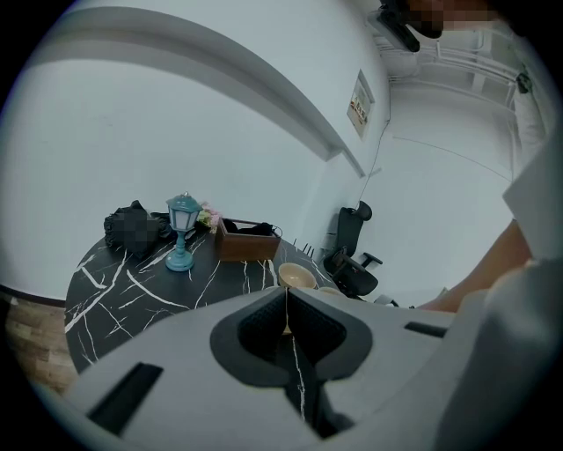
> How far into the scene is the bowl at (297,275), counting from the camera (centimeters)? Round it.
41
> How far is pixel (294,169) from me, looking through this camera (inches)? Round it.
34
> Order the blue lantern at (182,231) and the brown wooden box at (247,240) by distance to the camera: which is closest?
blue lantern
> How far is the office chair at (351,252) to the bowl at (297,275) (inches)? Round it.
48
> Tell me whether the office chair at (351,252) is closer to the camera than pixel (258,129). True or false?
False.
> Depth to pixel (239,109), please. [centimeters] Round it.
50
